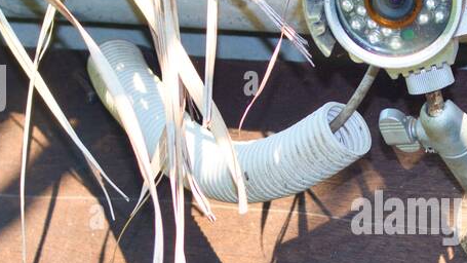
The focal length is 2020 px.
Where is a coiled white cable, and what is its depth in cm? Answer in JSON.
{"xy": [256, 156], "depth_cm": 101.8}
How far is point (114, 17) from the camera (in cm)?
111.6
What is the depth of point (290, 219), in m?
1.086
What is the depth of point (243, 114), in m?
1.089
